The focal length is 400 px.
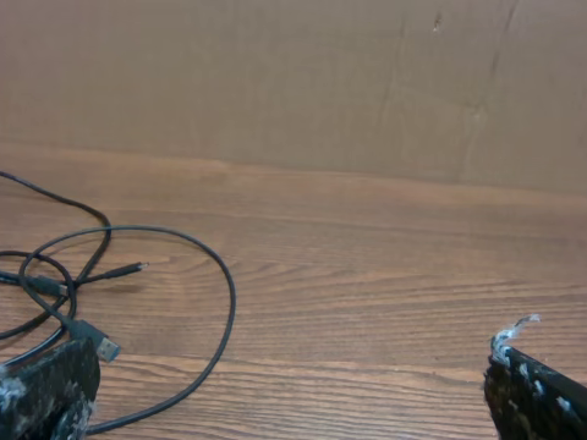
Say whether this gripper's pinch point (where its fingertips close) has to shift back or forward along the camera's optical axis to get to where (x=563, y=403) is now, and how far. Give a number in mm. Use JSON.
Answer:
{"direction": "back", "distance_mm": 27}

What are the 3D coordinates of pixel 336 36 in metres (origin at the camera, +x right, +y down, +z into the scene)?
(0.058, -0.246, 0.531)

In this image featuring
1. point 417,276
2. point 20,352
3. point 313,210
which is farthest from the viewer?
point 313,210

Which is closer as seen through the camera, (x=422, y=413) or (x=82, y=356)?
(x=82, y=356)

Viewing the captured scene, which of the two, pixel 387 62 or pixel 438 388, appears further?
pixel 387 62

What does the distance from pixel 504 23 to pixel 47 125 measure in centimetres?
65.5

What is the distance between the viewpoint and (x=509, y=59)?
55.3 cm

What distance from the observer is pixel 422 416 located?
0.888 ft

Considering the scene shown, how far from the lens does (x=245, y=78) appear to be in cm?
55.2

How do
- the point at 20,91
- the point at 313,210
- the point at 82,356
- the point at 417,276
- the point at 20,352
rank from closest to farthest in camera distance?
the point at 82,356
the point at 20,352
the point at 417,276
the point at 313,210
the point at 20,91

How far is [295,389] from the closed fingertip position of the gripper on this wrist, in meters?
0.203

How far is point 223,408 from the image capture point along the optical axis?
26.1cm

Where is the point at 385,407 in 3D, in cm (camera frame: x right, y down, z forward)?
(6.4, 13.1, 27.4)

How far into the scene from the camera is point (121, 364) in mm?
281

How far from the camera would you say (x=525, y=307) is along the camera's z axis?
1.263ft

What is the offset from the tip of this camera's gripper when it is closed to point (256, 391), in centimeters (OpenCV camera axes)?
(-2.6, 8.5, 17.9)

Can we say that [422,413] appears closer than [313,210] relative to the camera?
Yes

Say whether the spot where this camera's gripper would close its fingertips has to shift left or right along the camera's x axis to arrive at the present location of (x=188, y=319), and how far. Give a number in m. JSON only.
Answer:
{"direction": "left", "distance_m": 0.085}

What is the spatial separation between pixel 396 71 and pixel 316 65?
0.114 meters

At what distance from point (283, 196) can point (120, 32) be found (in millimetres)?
301

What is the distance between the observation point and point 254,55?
53.9cm

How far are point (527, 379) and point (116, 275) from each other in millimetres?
324

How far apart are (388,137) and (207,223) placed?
31.0 cm

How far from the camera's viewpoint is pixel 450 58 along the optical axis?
21.62 inches

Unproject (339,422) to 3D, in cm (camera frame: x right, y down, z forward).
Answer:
(3.0, 13.4, 26.1)

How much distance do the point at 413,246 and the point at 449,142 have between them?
23.4cm

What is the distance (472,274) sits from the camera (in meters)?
0.423
